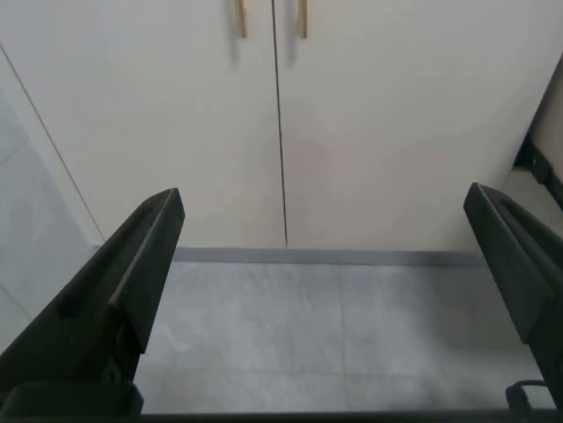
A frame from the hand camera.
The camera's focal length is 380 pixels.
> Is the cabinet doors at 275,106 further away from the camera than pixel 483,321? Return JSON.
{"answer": false}
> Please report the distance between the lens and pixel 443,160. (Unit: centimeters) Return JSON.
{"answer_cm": 68.0}
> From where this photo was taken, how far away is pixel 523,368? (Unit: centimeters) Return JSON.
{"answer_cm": 75.6}
